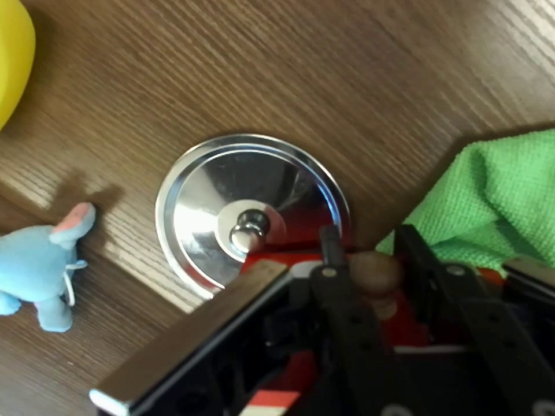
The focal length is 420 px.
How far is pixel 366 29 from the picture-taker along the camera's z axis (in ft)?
0.567

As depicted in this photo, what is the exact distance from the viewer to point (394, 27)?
17.1cm

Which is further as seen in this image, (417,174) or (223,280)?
(223,280)

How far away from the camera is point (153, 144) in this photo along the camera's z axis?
0.209 meters

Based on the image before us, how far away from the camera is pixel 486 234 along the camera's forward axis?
185mm

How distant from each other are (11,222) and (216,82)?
0.143 metres

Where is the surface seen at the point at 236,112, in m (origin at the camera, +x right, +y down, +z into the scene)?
(-0.019, -0.044, 0.196)

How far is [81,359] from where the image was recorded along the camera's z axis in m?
0.275

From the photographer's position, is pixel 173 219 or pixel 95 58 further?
pixel 173 219

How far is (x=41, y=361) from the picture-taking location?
11.08 inches

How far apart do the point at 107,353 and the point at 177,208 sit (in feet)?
0.387

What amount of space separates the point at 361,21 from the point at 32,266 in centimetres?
18.8

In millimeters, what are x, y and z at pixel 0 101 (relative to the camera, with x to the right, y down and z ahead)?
(-121, -46, 193)

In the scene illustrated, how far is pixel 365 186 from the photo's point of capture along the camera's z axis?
0.199 m

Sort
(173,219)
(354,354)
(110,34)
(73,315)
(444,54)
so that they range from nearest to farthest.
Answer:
(354,354), (444,54), (110,34), (173,219), (73,315)

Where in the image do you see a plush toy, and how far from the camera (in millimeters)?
(17, 266), 208 millimeters

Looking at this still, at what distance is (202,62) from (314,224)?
91 millimetres

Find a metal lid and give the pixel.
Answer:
(249,201)

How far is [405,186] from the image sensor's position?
19.6cm
